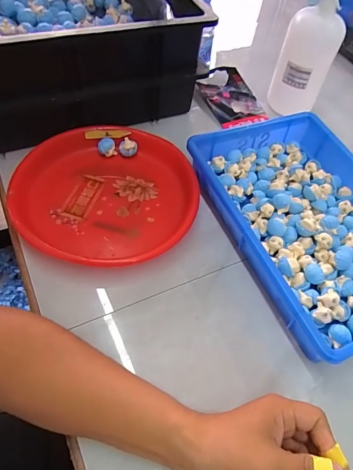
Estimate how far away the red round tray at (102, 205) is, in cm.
51.6
